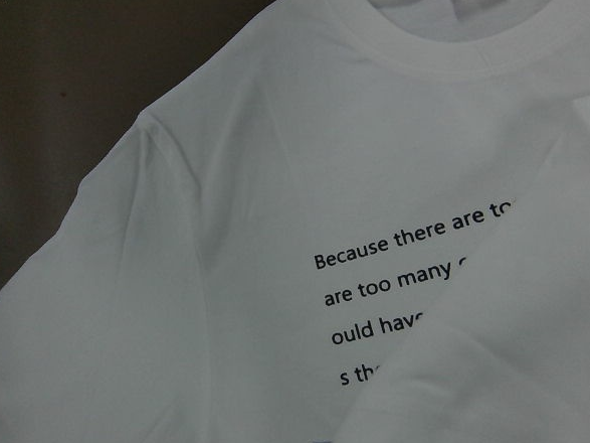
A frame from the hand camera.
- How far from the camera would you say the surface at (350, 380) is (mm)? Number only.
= 266
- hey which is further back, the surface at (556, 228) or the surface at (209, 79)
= surface at (209, 79)
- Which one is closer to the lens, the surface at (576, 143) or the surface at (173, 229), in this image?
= surface at (576, 143)
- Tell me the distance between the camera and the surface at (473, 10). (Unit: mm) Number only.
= 285
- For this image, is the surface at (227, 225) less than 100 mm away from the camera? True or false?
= False.
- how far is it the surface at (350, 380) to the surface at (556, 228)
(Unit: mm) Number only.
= 136
